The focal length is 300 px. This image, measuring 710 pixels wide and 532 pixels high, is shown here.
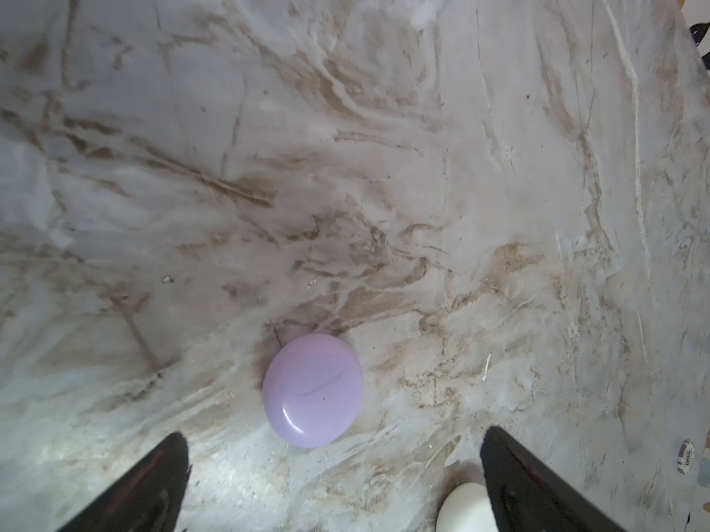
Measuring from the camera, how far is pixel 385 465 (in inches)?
6.92

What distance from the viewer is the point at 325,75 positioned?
0.152 meters

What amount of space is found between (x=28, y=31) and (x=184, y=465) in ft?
0.479

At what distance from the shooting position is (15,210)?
3.76 inches

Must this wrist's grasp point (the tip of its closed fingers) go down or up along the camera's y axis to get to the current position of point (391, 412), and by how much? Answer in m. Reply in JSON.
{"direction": "down", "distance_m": 0.027}

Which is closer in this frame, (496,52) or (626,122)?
(496,52)

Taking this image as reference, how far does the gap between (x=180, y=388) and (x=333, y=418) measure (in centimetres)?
6.9

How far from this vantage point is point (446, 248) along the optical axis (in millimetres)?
195

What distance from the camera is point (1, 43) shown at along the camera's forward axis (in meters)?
0.094

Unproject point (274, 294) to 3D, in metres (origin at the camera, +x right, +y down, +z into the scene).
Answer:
(-0.040, 0.013, 0.141)

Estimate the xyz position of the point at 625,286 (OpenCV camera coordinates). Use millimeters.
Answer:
(261, 19, 311)

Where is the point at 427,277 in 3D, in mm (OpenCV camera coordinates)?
(44, 7, 188)

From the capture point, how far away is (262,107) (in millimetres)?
137

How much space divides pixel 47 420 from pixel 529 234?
0.946 ft

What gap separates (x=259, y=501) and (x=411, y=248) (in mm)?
148

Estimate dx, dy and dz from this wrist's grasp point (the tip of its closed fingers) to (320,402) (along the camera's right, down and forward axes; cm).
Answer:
(-0.8, 0.3, 4.0)

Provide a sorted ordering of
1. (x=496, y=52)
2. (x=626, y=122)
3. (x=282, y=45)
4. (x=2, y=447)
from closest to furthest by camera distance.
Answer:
1. (x=2, y=447)
2. (x=282, y=45)
3. (x=496, y=52)
4. (x=626, y=122)

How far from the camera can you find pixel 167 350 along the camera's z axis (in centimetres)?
11.9

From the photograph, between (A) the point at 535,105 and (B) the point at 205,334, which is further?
(A) the point at 535,105

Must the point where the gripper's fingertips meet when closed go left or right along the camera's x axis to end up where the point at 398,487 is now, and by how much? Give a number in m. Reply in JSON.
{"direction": "right", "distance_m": 0.034}

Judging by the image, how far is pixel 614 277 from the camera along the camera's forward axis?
11.79 inches

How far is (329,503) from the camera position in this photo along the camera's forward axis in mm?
158

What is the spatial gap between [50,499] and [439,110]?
252 mm

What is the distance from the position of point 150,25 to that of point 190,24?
0.015 meters

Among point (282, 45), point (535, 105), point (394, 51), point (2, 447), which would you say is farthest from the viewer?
point (535, 105)

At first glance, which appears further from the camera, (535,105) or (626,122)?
(626,122)

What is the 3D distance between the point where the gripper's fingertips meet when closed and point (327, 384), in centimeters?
4.4
